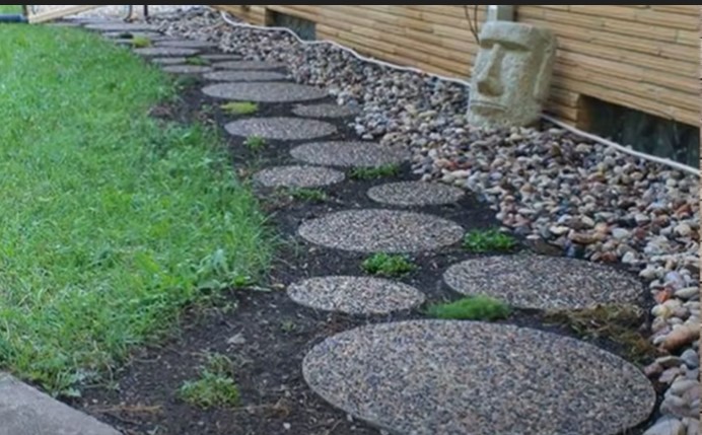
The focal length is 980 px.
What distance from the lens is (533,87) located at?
146 inches

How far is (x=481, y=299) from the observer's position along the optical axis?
214 cm

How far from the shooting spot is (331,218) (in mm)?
2764

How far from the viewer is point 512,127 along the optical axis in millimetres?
3711

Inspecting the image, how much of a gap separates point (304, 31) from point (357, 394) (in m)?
4.96

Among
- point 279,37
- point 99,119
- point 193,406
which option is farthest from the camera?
point 279,37

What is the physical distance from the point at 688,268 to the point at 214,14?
576cm

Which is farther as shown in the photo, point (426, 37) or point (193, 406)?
point (426, 37)

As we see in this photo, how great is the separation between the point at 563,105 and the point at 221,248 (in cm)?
182

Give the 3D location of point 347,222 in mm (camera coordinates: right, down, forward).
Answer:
(-10, 14, 2727)

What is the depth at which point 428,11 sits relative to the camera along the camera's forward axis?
187 inches

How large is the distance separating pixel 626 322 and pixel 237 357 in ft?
2.70

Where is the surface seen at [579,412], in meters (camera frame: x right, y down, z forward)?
(0.39, 0.33, 1.67)

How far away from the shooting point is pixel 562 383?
5.82 ft

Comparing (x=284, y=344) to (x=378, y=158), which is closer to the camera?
(x=284, y=344)

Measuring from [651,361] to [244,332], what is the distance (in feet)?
2.65

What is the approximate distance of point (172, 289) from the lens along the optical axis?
2135 millimetres

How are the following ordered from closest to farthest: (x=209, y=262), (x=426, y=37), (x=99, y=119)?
1. (x=209, y=262)
2. (x=99, y=119)
3. (x=426, y=37)

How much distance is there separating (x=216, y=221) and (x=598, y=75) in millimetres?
1642

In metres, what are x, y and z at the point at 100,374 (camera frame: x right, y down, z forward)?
(-0.46, 0.29, 1.80)

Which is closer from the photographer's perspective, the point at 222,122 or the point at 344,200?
the point at 344,200

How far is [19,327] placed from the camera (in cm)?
193

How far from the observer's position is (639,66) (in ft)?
11.0
